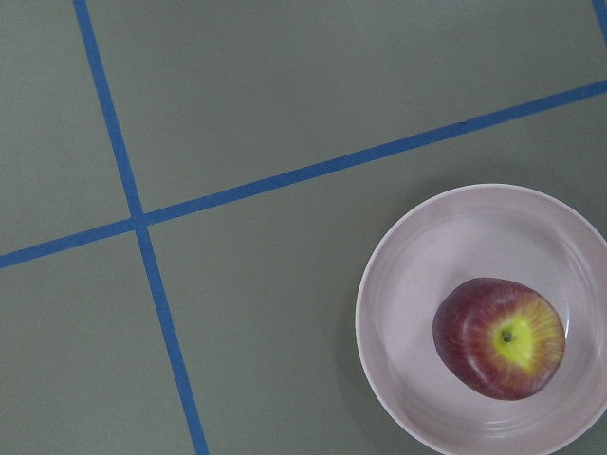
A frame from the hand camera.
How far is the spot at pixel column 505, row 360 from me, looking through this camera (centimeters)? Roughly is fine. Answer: roughly 28 centimeters
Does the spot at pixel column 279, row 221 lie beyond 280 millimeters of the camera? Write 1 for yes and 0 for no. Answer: 1
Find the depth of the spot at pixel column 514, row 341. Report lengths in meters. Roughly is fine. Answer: roughly 0.28 meters
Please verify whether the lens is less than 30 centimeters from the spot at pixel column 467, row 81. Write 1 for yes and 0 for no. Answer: 0
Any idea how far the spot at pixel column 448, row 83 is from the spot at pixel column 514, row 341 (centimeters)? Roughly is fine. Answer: roughly 20 centimeters
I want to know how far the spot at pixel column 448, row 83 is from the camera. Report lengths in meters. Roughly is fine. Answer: roughly 0.36 meters
